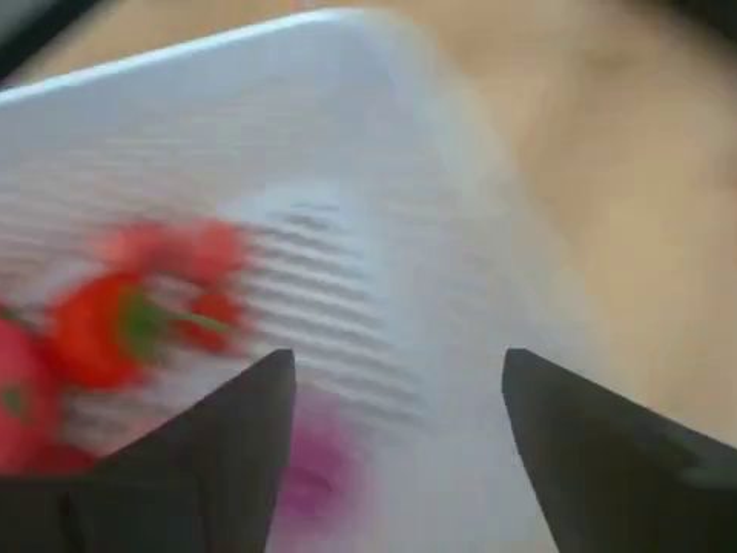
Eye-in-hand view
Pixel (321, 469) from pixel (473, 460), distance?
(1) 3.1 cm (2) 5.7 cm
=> (2) 5.7 cm
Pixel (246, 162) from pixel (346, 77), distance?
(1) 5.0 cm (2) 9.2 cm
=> (1) 5.0 cm
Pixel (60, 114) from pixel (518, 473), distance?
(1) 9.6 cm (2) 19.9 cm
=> (2) 19.9 cm
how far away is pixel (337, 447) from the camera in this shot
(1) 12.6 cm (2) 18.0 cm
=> (2) 18.0 cm
